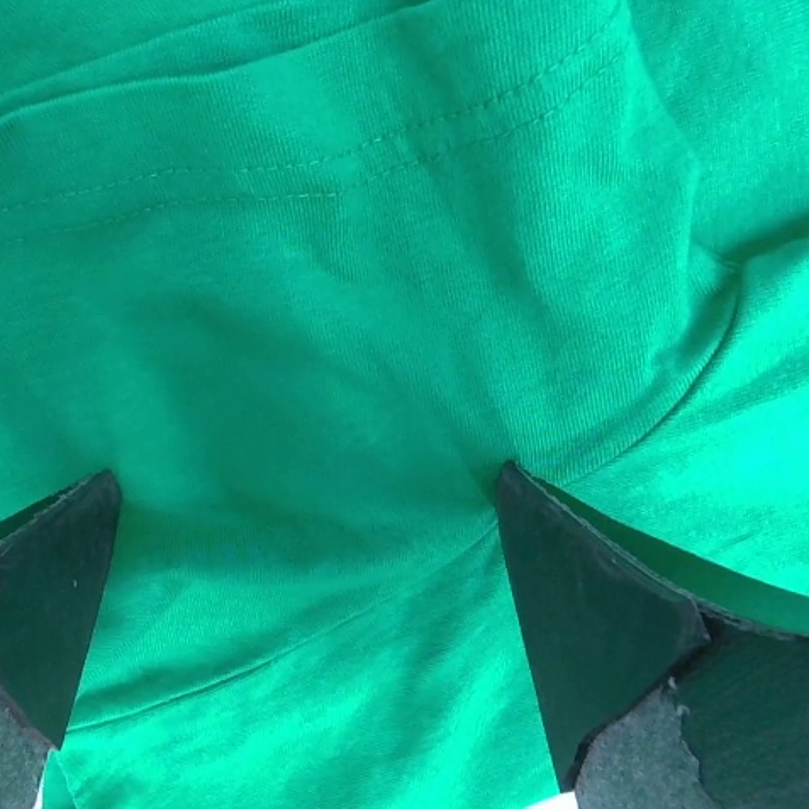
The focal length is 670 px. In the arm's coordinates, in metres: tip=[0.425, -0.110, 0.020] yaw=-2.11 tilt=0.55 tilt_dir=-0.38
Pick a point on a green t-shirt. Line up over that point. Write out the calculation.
Green t-shirt: at (295, 262)
Where the gripper would land: (304, 487)
Error right in the image ~ 0.000 m
Error up in the image ~ 0.051 m
Image right, in the arm's axes = (cos(yaw), sin(yaw)) = (cos(-2.11), sin(-2.11)) = (-0.513, -0.858)
Image up, in the arm's axes = (-sin(yaw), cos(yaw)) = (0.858, -0.513)
Move = error right * image right + error up * image up = 0.000 * (-0.513, -0.858) + 0.051 * (0.858, -0.513) = (0.044, -0.026) m
New position = tip + move = (0.425, -0.110) + (0.044, -0.026) = (0.469, -0.136) m
Distance to move = sqrt(0.044**2 + (-0.026)**2) = 0.051 m
Lined up before the move (within 0.02 m)? 0.051 >= 0.02, so no
